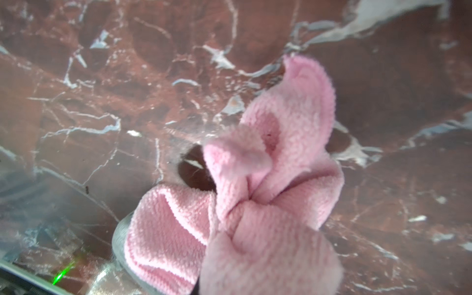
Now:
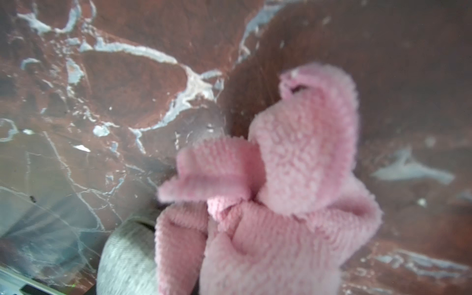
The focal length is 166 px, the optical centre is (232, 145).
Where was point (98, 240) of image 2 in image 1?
hidden
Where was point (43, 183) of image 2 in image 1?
[113, 176]
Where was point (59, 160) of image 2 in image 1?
[156, 161]
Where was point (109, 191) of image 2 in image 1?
hidden
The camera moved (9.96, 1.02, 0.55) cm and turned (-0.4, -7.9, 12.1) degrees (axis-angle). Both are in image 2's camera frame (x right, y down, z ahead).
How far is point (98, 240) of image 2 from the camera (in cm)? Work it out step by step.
In image 1: hidden, so can't triangulate
Estimated depth ≈ 17.3 cm
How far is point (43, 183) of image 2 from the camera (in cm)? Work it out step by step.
In image 1: (113, 176)
Lens distortion: small
Without the rotation = (113, 176) rotated by (0.4, 7.9, -12.1) degrees = (153, 192)
Shift in x = 153 − 43 = 110 px
Pixels from centre = 153 − 232 = -79 px
Depth = (focal length × move right − pixels from centre × move ahead) / shift = (166 × 9.96 − (-79) × 0.55) / 110 = (1653.36 − (-43.45)) / 110 = 1696.81 / 110 = 15.4 cm
